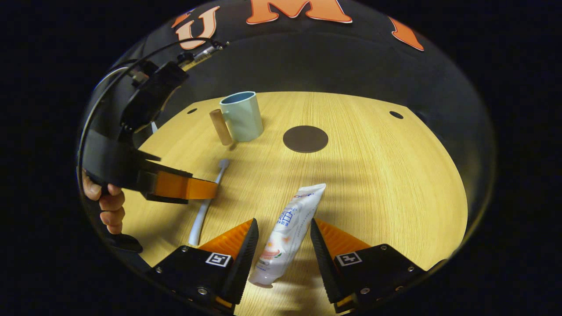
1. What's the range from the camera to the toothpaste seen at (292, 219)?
5 inches.
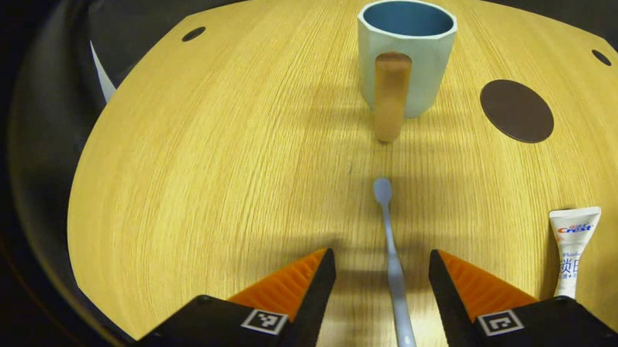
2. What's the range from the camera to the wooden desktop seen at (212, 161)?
10 inches.
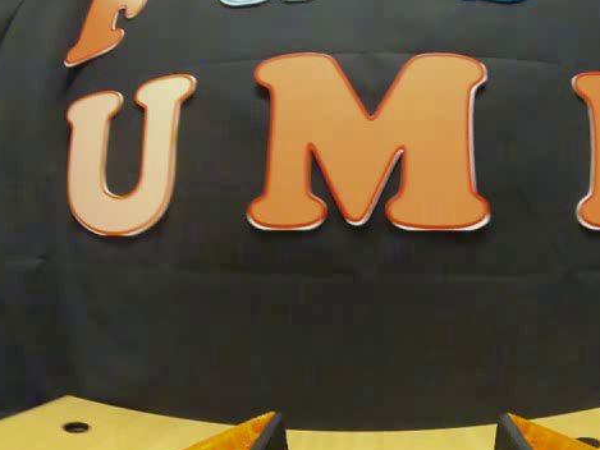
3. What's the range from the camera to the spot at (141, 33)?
31 inches.
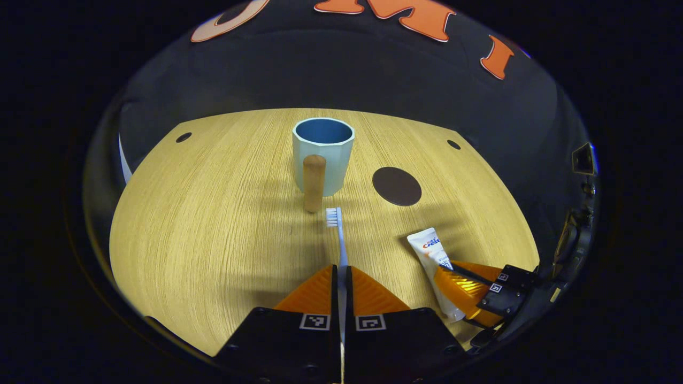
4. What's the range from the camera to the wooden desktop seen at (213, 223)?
8 inches.
